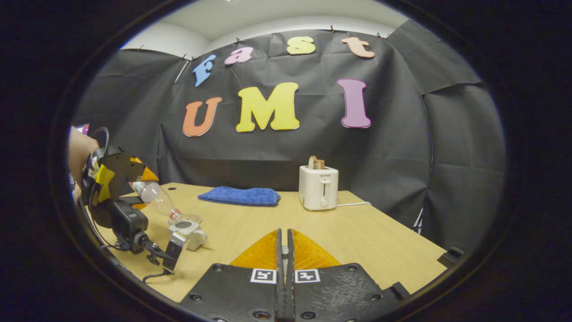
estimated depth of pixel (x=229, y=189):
26.5 in
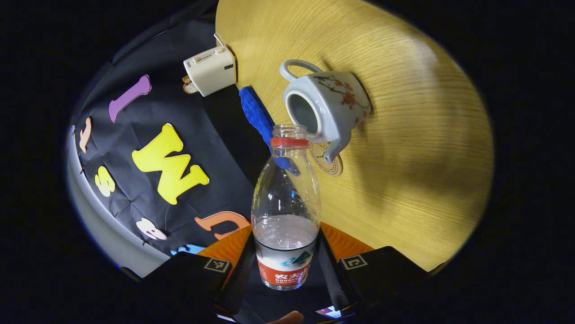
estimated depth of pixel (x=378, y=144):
5.7 in
